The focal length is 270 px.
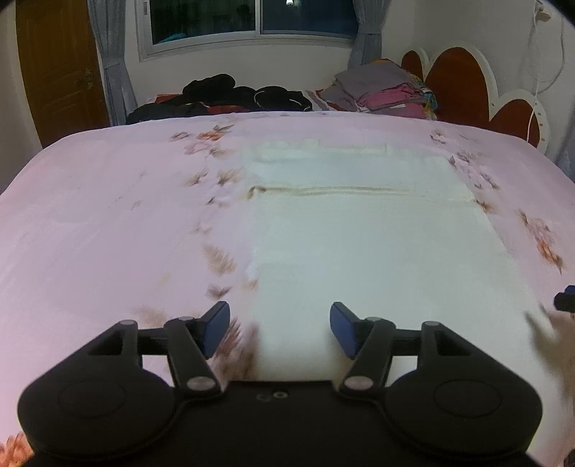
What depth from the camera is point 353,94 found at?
4.890ft

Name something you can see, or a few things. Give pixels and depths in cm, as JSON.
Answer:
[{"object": "bed", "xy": [108, 216], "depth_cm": 34.2}, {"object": "white garment", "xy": [363, 230], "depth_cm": 33.0}]

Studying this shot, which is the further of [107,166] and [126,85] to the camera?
[126,85]

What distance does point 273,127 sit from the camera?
1.826ft

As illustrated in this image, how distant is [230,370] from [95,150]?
596 millimetres

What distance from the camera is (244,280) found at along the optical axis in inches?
10.80

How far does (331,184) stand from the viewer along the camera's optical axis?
402mm

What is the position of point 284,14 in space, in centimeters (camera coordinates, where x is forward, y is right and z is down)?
(150.5, 2.5, -176.6)

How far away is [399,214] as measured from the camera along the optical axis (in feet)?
1.165

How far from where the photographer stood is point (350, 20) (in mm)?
1555

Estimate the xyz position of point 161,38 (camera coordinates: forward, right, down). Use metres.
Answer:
(1.476, -0.936, -1.599)

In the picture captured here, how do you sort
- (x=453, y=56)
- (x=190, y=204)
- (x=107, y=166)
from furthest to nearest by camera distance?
1. (x=453, y=56)
2. (x=107, y=166)
3. (x=190, y=204)

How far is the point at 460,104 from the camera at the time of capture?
1236 millimetres

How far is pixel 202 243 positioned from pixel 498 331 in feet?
1.214

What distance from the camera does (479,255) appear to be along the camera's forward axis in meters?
0.302

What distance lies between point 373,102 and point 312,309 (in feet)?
5.033

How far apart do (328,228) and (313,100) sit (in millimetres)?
1656

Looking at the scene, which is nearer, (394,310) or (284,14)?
(394,310)
